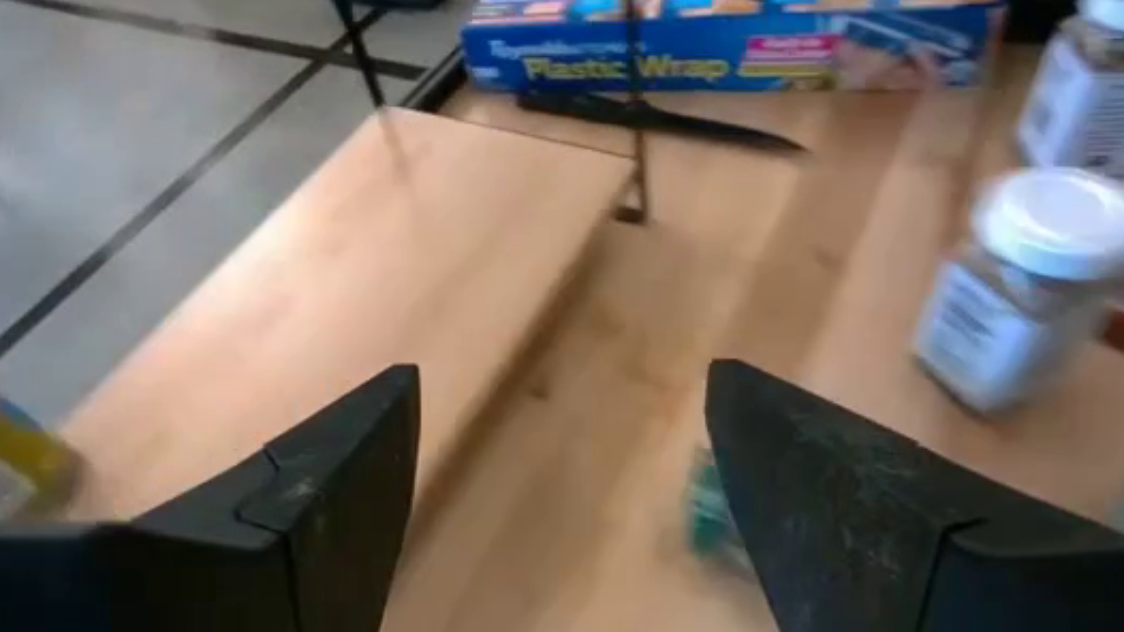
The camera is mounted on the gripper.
Does the white-lidded jar @ (1028, 278) measure less than 100 millimeters from side to side? True or false? True.
Guess how far the white-lidded jar @ (1028, 278) is from the lens. Answer in a sentence. From the lens, the white-lidded jar @ (1028, 278) is about 243 millimeters away.
What's the span of the white-lidded jar @ (1028, 278) along its longest direction? Answer in a sentence. A ruler laid along the white-lidded jar @ (1028, 278) would read about 108 millimeters.
